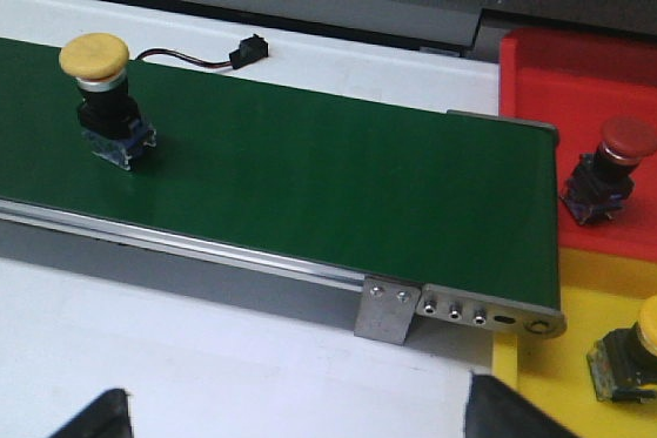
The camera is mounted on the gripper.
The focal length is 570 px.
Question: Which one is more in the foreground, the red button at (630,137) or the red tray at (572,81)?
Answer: Closer: the red button

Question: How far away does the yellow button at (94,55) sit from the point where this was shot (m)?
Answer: It's about 0.329 meters away.

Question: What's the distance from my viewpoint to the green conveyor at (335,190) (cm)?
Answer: It's about 36.9 centimeters away.

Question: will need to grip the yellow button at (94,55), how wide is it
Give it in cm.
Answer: Approximately 3.8 centimeters.

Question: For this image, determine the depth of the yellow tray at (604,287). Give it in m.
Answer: The depth is 0.403 meters.

